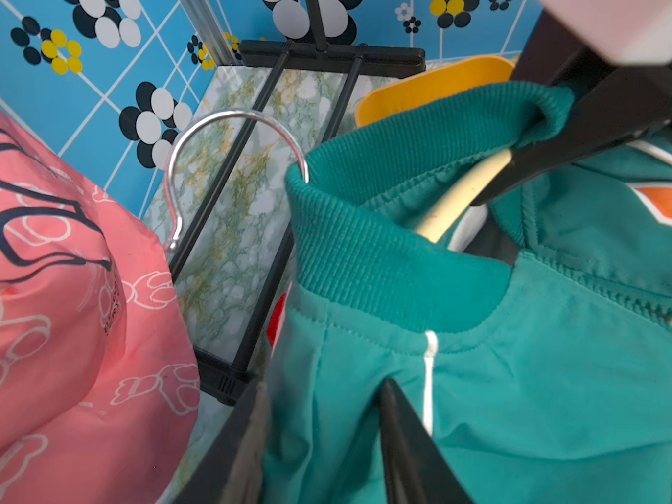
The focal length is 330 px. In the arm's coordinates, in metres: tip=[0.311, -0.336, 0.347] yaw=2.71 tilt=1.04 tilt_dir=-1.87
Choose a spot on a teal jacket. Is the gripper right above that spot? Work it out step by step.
Teal jacket: pixel (562, 378)
Where the gripper would land: (316, 396)
Gap right in the picture: about 0.088 m
Gap up in the picture: about 0.008 m
Picture right, in the arm's axes = (cos(yaw), sin(yaw)) = (cos(2.71), sin(2.71)) = (-0.908, 0.418)
Picture up, in the arm's axes = (-sin(yaw), cos(yaw)) = (-0.418, -0.908)
Move = gap right * picture right + gap up * picture up = 0.088 * (-0.908, 0.418) + 0.008 * (-0.418, -0.908) = (-0.083, 0.030) m
Target = tip + move = (0.311, -0.336) + (-0.083, 0.030) = (0.228, -0.306) m
Length of the move = sqrt((-0.083)^2 + 0.030^2) = 0.088 m
Lined up (within 0.02 m)? 0.088 >= 0.02, so no
